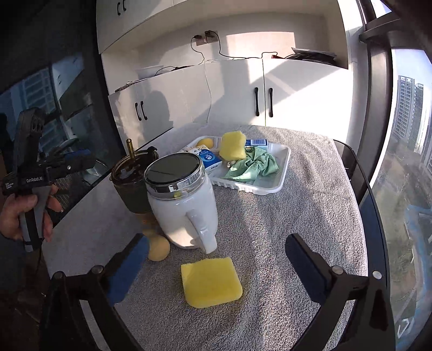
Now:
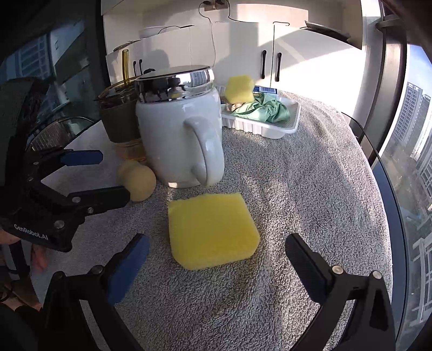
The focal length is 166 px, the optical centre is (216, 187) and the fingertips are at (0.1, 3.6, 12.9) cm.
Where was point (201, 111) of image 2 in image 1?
[197, 204]
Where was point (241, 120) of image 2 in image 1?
[234, 183]
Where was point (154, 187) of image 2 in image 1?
[169, 250]
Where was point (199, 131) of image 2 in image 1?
[196, 222]
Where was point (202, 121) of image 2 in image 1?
[198, 214]
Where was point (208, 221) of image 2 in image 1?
[208, 279]
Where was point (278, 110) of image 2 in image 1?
[267, 164]
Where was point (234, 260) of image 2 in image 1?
[228, 301]
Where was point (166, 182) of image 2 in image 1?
[178, 245]
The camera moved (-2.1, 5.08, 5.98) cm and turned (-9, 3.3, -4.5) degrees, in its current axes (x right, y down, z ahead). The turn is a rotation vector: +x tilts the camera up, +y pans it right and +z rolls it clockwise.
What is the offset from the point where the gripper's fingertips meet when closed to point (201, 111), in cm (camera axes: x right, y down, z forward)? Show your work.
In image 1: (197, 204)
Lens distortion: too large to triangulate
Depth by eye ≈ 12.6 cm
Right of the camera ≈ -1.3 cm
Down from the camera ≈ -6.3 cm
From the fingertips = (right, down, depth) − fingertips = (-1.3, -6.3, 12.6) − (0.1, 3.6, 12.9) = (-1.4, -9.9, -0.3) cm
If I closed now, would that point be between the fingertips? no
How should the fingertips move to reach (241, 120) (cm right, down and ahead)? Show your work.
In image 1: (234, 183)
Lens distortion: too large to triangulate
Depth by eye ≈ 23.4 cm
Right of the camera ≈ 3.8 cm
Down from the camera ≈ -10.1 cm
From the fingertips = (right, down, depth) − fingertips = (3.8, -10.1, 23.4) − (0.1, 3.6, 12.9) = (3.7, -13.7, 10.5) cm
If I closed now, would that point be between the fingertips? no
